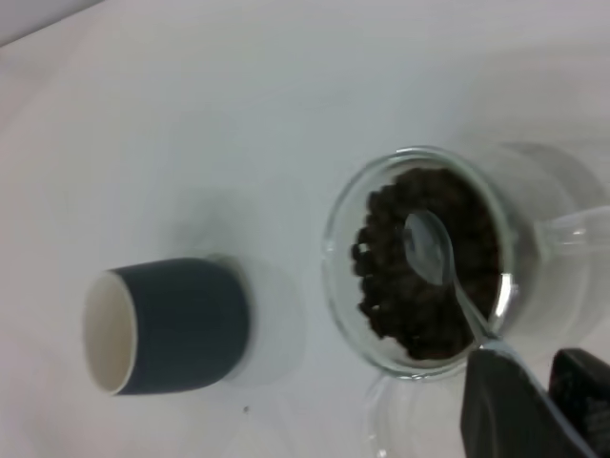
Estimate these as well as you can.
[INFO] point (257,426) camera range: 40.6 cm
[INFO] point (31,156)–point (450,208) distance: 64.4 cm
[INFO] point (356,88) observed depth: 34.5 cm
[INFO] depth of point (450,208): 21.8 cm
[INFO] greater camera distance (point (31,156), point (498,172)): point (31,156)
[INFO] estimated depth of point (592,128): 25.0 cm
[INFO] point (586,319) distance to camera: 25.1 cm
